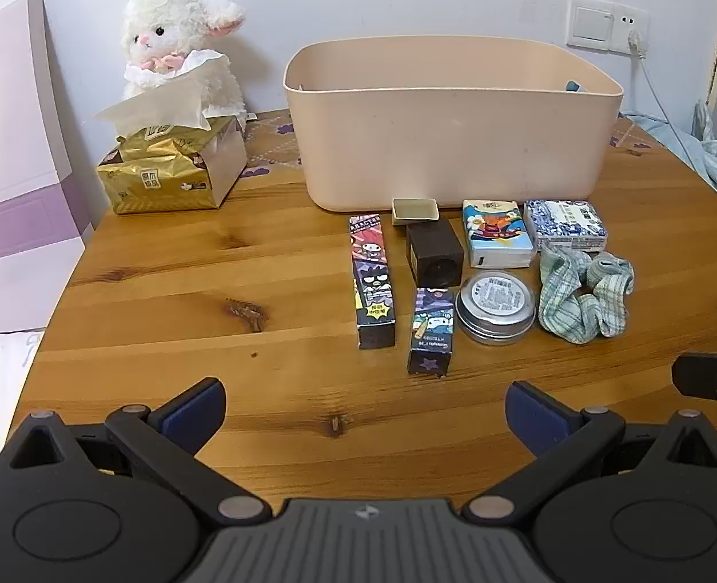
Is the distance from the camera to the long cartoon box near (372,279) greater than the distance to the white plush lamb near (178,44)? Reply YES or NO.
NO.

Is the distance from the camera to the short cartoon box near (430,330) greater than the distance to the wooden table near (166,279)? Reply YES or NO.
NO.

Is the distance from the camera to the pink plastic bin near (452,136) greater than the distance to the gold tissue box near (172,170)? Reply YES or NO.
NO.

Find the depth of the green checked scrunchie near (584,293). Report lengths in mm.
265 millimetres.

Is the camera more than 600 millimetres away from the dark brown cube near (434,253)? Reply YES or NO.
NO.

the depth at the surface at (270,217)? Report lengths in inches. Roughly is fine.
15 inches.

